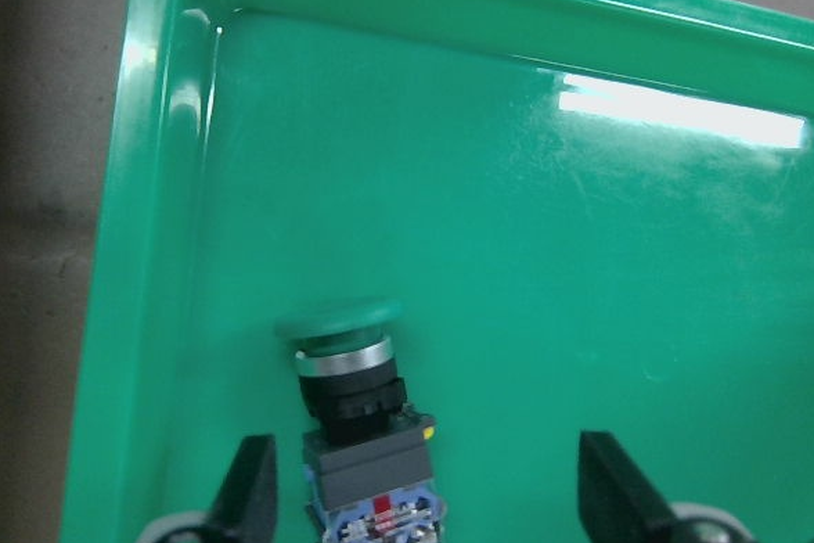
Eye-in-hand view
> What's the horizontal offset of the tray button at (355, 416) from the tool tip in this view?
0.7 in to the left
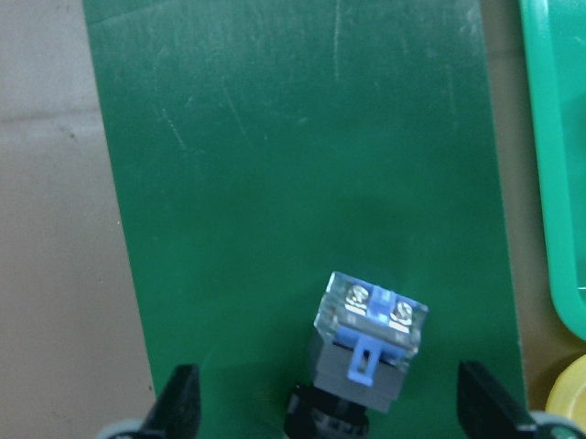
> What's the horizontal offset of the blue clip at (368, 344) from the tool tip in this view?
0.5 in to the right
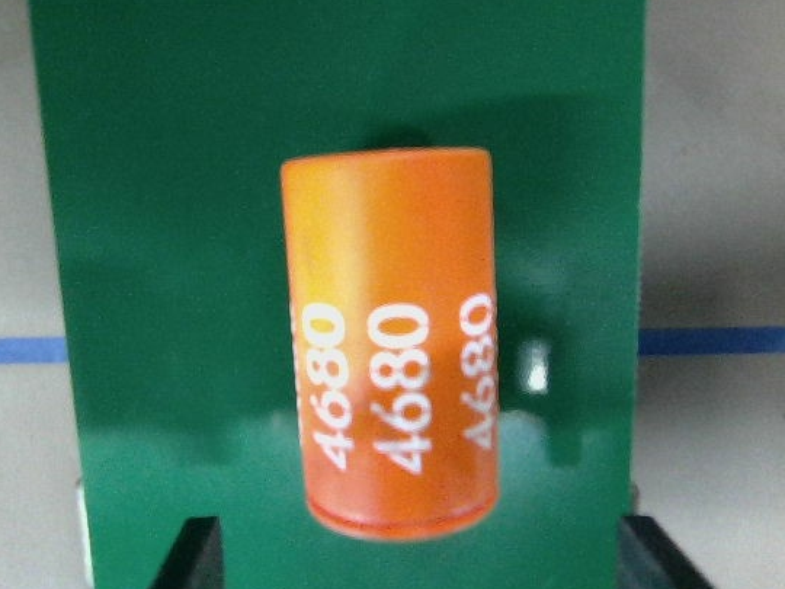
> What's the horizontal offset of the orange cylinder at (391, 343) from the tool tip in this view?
0.3 in to the left
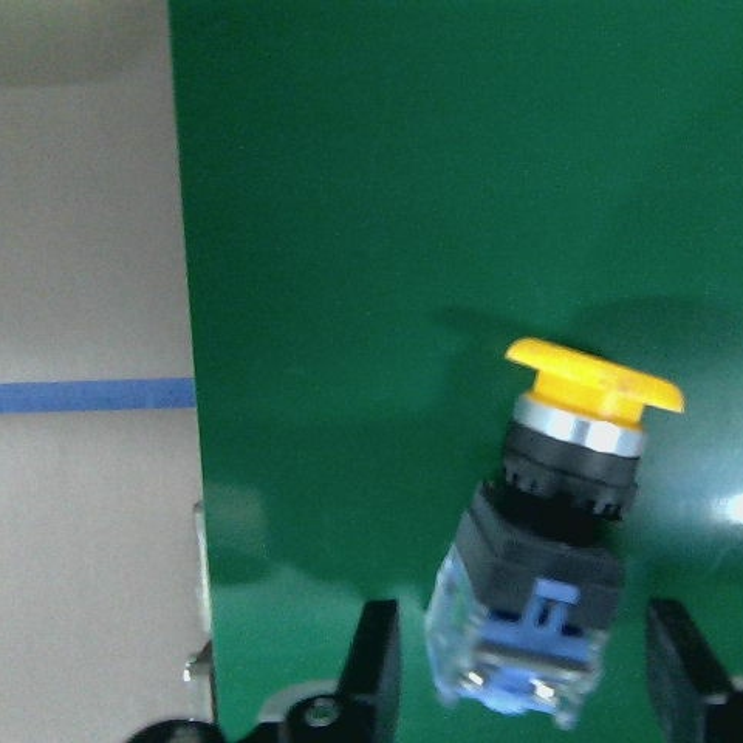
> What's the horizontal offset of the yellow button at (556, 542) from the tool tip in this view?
0.2 in to the right
